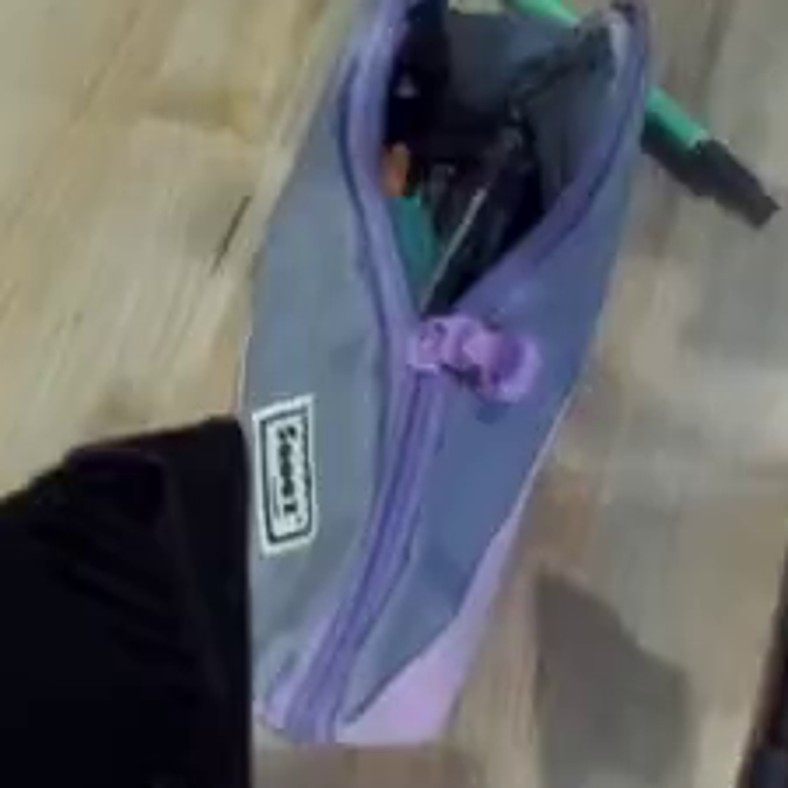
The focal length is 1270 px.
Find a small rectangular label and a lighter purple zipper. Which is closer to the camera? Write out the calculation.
Small rectangular label: at (288, 418), depth ≈ 33.7 cm
Lighter purple zipper: at (411, 390), depth ≈ 30.2 cm
Comparison: 30.2 < 33.7
Closer: lighter purple zipper
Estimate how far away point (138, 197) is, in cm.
42.5
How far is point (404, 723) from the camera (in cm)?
34.5
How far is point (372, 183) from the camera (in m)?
0.314
